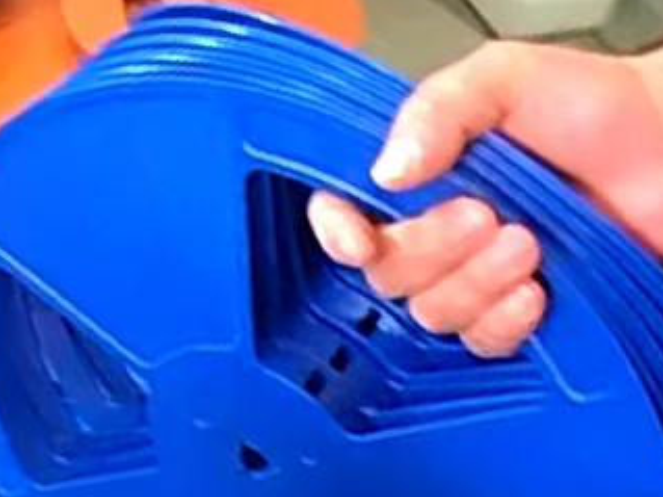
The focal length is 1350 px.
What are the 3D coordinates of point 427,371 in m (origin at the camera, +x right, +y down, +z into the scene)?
(0.035, 0.046, 0.522)

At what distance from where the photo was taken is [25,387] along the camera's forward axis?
0.62 meters

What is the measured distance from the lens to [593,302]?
0.44 metres

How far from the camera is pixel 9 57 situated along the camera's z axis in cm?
121.4

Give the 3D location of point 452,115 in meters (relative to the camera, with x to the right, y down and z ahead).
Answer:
(0.035, -0.040, 0.419)

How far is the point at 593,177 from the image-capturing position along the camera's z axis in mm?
441

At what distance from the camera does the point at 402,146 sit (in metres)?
0.42

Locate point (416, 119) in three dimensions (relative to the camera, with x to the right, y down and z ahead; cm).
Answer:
(2.5, -3.9, 42.1)

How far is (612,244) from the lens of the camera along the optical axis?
44.5cm

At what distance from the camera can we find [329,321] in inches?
20.77

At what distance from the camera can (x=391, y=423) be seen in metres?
0.51

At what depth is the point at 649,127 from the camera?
438mm
